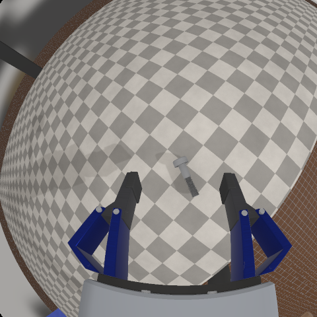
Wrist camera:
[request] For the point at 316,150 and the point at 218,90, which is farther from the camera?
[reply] The point at 316,150 is deeper.
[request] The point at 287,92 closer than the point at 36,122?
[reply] yes
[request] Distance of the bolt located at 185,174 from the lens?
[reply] 21.1 centimetres or so.
